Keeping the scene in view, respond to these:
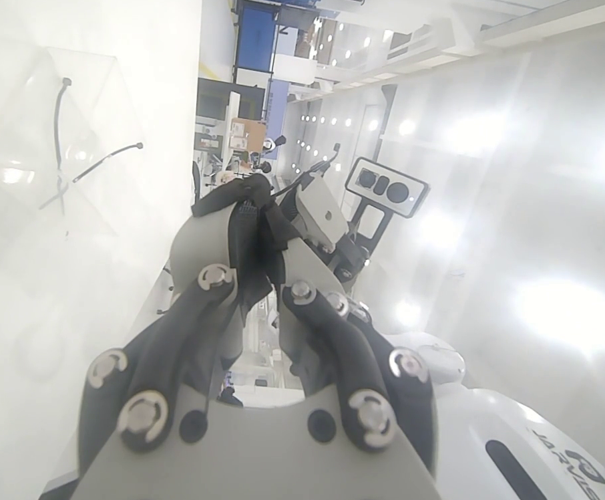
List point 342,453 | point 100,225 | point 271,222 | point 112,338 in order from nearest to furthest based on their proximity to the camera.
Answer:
point 342,453
point 271,222
point 100,225
point 112,338

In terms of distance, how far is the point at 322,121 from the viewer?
6.135 meters

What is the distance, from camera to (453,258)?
4760 millimetres

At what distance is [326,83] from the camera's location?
596.9cm

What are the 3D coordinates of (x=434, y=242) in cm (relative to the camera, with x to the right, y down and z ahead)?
(203.1, -17.6, 503.2)

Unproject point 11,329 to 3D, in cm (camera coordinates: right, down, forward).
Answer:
(-18.9, 5.1, 17.8)

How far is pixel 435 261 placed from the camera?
5023 millimetres

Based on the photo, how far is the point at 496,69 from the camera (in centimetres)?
435.2

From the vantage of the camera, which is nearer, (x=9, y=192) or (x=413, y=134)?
(x=9, y=192)

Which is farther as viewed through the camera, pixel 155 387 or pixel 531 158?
pixel 531 158

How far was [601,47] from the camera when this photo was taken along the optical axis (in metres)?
3.502

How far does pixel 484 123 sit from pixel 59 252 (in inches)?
212.70

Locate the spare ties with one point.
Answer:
(57, 116)

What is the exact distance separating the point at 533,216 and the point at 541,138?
0.981m

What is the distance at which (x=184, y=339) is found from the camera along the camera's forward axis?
0.076m

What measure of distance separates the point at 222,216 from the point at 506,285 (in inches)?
188.69

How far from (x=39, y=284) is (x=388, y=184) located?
0.285 metres

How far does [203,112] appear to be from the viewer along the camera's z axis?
8.653ft
